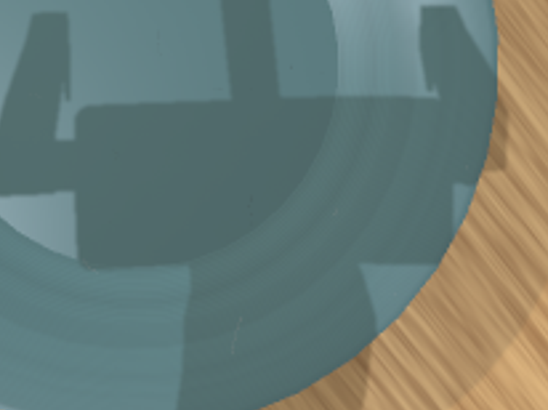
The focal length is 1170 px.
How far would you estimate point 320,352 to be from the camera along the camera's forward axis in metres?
0.421

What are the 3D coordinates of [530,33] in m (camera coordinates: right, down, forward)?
(0.098, -0.066, 0.451)

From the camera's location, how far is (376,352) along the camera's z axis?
44.8 centimetres

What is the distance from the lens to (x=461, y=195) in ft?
1.396

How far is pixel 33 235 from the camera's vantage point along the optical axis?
413mm

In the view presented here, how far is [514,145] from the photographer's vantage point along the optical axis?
0.453m

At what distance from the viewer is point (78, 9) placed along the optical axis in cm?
41.0

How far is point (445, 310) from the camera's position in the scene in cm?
45.3

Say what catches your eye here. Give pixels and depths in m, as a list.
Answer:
- plate [126, 59]: 0.415 m

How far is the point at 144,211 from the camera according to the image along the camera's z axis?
421 millimetres
